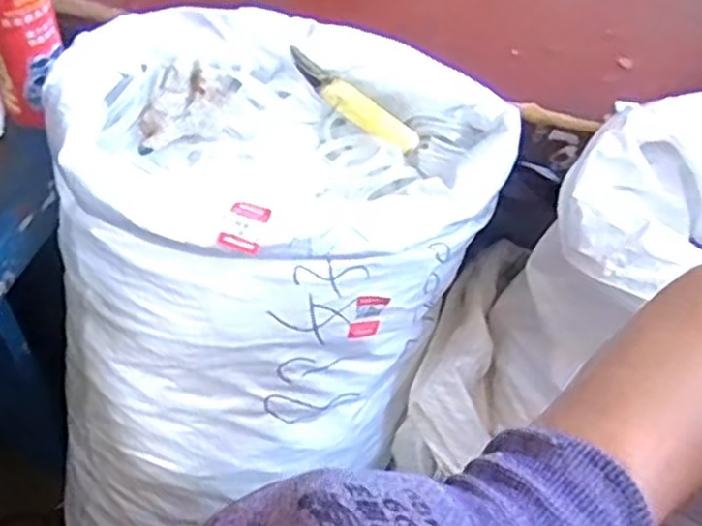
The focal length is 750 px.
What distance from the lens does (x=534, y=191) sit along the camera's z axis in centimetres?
102.2

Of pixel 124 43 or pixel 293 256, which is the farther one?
pixel 124 43

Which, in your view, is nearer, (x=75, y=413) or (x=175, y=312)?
(x=175, y=312)

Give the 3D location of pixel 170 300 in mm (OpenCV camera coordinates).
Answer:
(-136, 28, 558)

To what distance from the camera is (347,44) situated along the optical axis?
659 mm

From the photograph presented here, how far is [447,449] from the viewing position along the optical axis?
0.70 m

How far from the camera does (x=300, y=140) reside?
0.68m

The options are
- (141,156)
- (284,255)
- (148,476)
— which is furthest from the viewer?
(148,476)

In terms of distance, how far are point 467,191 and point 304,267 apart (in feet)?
0.48

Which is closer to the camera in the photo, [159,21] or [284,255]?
[284,255]

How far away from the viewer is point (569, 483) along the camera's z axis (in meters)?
0.24

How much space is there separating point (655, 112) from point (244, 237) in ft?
1.00

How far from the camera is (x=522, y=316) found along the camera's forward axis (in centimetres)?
68.4

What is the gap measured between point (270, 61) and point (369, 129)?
0.348ft

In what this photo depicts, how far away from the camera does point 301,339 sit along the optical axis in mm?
593

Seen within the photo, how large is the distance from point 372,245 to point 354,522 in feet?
1.18

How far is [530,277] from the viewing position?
680mm

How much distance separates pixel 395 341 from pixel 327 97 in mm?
224

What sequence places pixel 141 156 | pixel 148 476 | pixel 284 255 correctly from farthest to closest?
pixel 148 476 > pixel 141 156 > pixel 284 255

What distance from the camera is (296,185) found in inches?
26.32

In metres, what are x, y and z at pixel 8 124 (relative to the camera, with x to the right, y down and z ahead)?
(-0.301, -0.122, 0.642)

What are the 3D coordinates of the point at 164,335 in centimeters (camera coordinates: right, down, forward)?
(-14.6, 5.6, 57.5)

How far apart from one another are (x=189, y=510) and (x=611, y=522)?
1.786 ft
